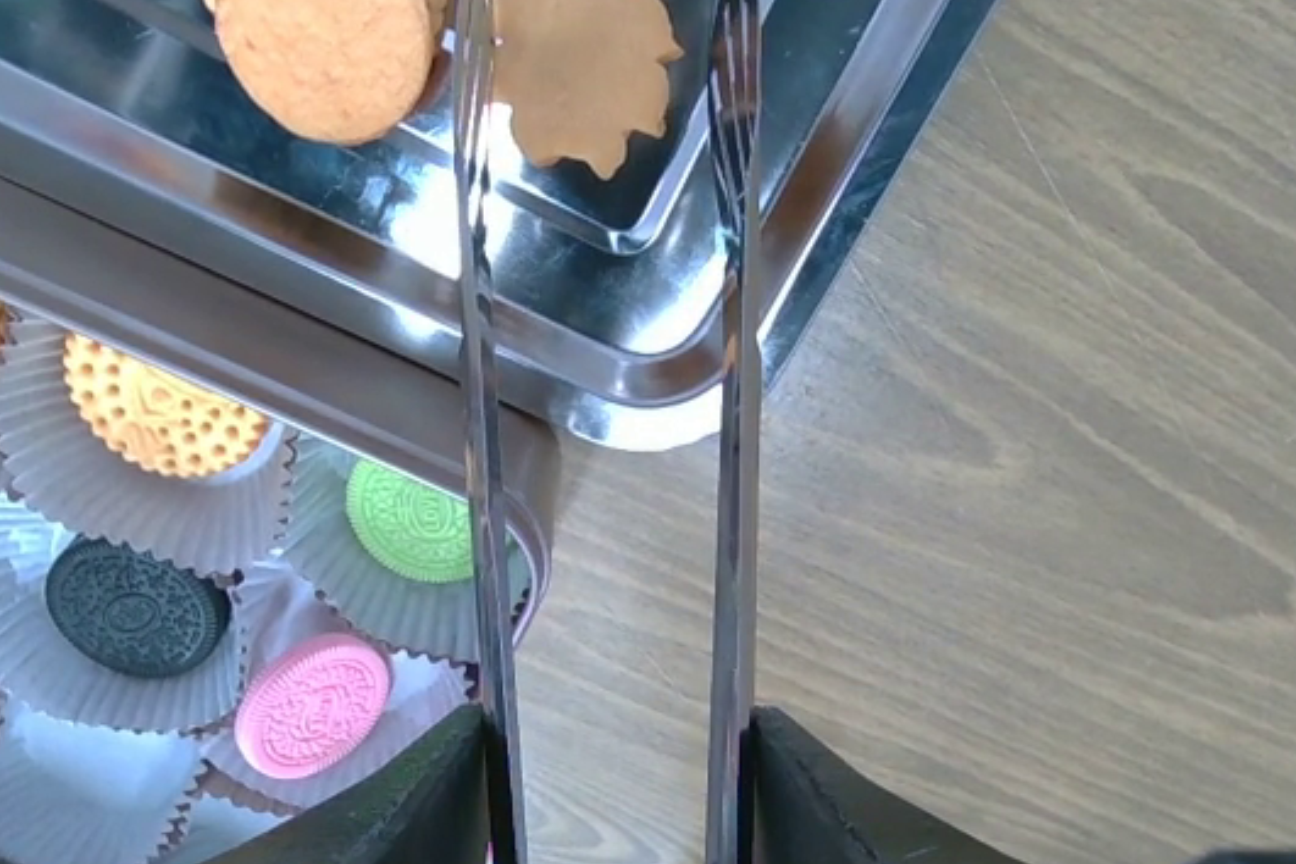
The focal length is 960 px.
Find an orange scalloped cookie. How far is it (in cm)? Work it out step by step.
Location: (586, 69)
Endpoints: (494, 80), (667, 80)
Apparent size = 667 - 494 = 173 px
Real size ~ 3.6 cm
Depth = focal length * real size / apparent size = 960 * 3.6 / 173 = 20.0 cm
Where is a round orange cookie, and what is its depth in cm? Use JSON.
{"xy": [330, 45], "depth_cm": 18.7}
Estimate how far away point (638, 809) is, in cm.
32.1
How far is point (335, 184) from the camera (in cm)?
22.1
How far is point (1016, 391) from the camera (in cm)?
24.8
